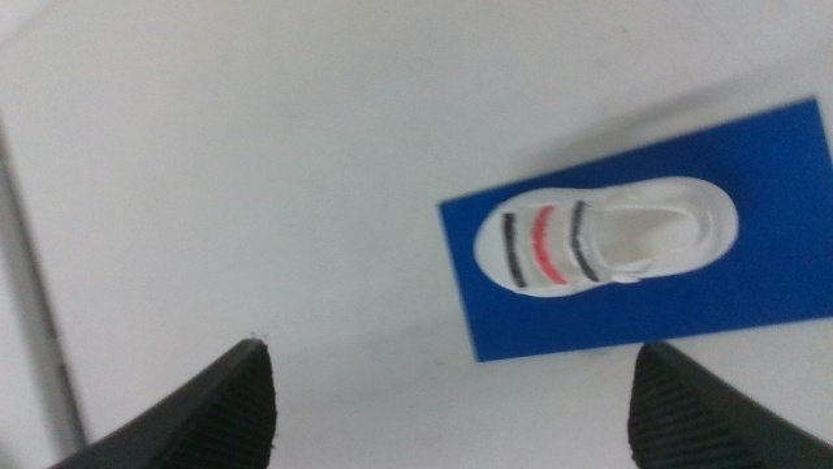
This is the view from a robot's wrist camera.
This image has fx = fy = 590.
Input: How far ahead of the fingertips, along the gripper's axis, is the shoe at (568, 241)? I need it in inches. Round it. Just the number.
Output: 8
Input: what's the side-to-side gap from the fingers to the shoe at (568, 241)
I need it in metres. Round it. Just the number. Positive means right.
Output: 0.07
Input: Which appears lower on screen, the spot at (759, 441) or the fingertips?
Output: the spot at (759, 441)
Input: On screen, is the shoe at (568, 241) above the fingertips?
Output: yes
